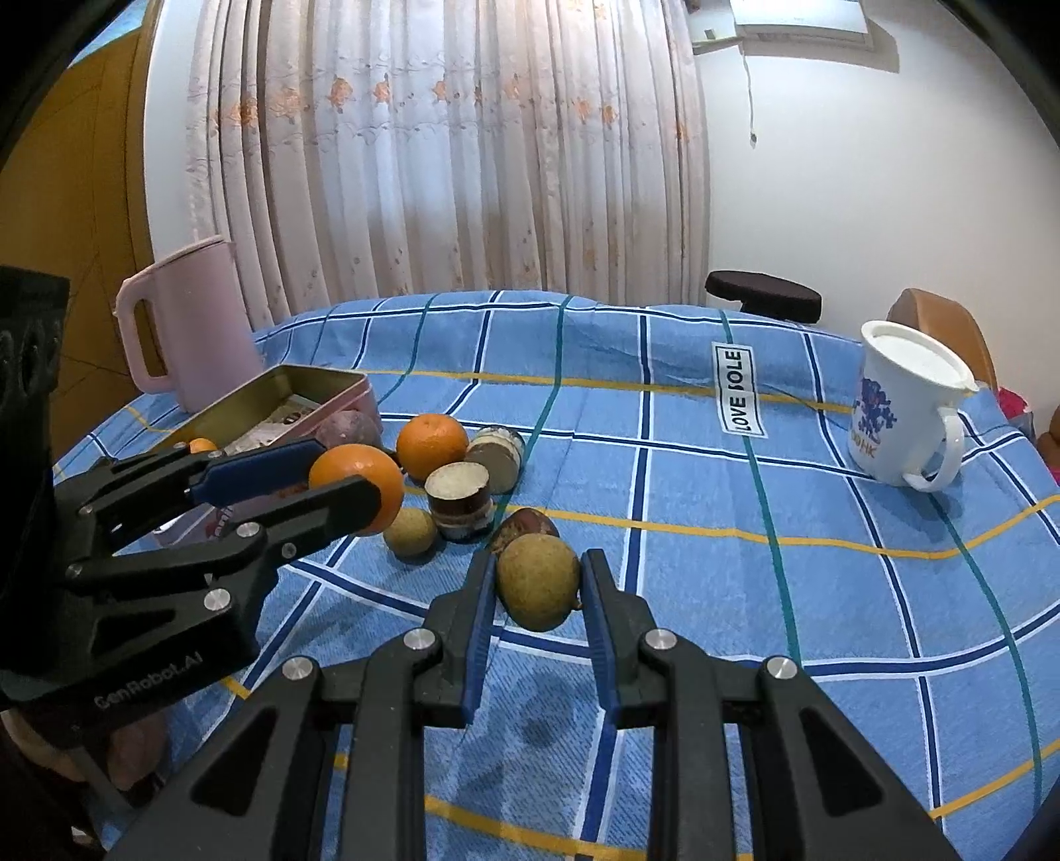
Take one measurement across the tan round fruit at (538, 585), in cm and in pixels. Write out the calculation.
True span ≈ 2.8 cm
Opposite edges: (538, 532), (538, 632)
Span in pixels = 632 - 532 = 100 px
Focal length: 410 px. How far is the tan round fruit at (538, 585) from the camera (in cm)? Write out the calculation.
Depth = focal length × true span / span in pixels = 410 × 2.8 / 100 = 11.5 cm
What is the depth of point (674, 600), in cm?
16.7
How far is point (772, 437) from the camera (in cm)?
27.0
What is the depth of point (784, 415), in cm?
28.7
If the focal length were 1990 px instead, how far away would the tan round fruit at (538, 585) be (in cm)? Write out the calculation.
Depth = focal length × true span / span in pixels = 1990 × 2.8 / 100 = 55.7 cm
